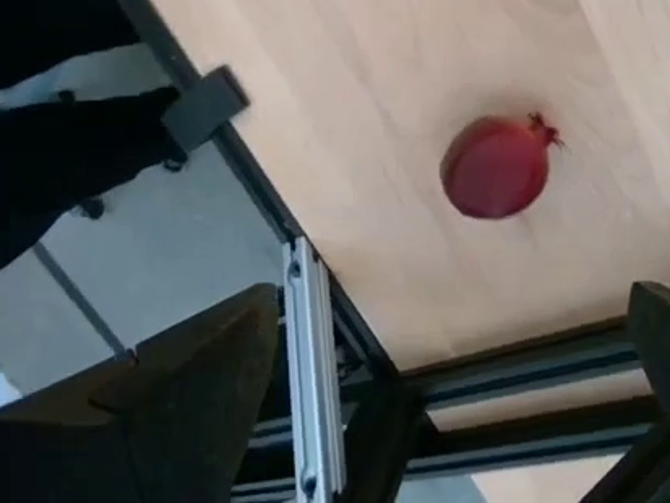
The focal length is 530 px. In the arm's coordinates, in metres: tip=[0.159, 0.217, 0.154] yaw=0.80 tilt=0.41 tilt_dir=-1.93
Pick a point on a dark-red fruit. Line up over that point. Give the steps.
Dark-red fruit: pixel (497, 167)
Going straight down, the gripper lands at: (553, 98)
Gap right in the picture ≈ -0.014 m
Gap up in the picture ≈ -0.020 m
Picture right, in the arm's axes = (cos(yaw), sin(yaw)) = (cos(0.80), sin(0.80)) = (0.697, 0.717)
Picture up, in the arm's axes = (-sin(yaw), cos(yaw)) = (-0.717, 0.697)
Move = gap right * picture right + gap up * picture up = -0.014 * (0.697, 0.717) + (-0.020) * (-0.717, 0.697) = (0.005, -0.024) m
Goal = tip + move = (0.159, 0.217) + (0.005, -0.024) = (0.164, 0.193) m
Length of the move = sqrt(0.005^2 + (-0.024)^2) = 0.025 m
Lined up to begin with (within 0.02 m)? 0.025 >= 0.02, so no
